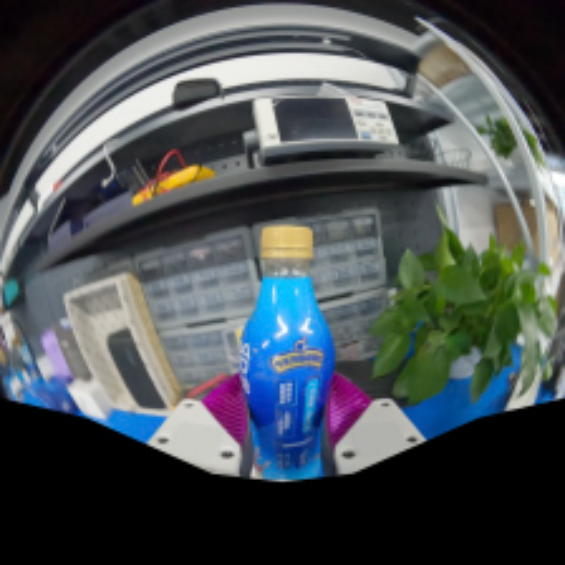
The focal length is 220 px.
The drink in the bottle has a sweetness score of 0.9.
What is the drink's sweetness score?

0.9

Guess how far the point @ (114, 341) is from the lens. In inches, please. Number only.

14.3

Quick one: depth of the pale boxy appliance @ (329, 119)? In inches, please. Number only.

9.4

Is the spot at (165, 185) less than 30 inches away from where the picture was taken?

yep

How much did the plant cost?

Can't tell from the photo

farther from camera: the spot at (190, 389) or the spot at (430, 366)?

spot at (190, 389)

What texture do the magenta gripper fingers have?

Ridged

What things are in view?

Bottle, plants, shelf, bins, boxy instrument, gripper

